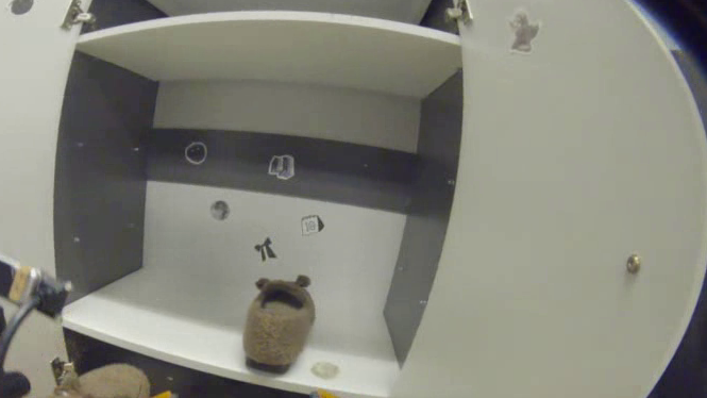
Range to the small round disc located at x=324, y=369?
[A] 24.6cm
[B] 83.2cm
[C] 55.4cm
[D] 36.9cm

[D] 36.9cm

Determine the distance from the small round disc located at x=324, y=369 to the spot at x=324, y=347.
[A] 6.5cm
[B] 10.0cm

[A] 6.5cm

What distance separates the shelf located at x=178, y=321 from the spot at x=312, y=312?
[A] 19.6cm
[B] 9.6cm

[A] 19.6cm

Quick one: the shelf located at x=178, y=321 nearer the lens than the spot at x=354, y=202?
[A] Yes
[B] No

[A] Yes

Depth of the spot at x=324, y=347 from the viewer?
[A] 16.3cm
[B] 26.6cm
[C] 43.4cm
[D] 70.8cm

[C] 43.4cm

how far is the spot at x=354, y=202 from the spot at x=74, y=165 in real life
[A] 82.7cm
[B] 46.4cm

[B] 46.4cm

